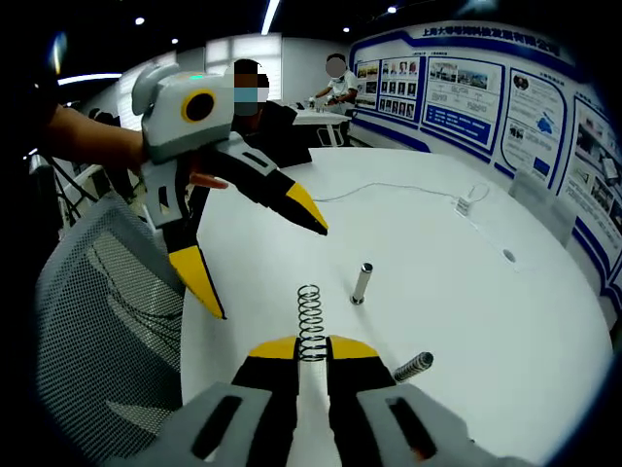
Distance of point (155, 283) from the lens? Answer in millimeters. The depth is 216 millimeters.
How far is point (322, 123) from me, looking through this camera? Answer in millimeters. Around 1890 millimeters.
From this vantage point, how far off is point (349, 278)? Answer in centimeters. Estimated at 26 centimeters.
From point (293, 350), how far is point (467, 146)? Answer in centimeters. That's roughly 260 centimeters.
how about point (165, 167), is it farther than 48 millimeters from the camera yes
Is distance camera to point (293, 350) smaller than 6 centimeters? no
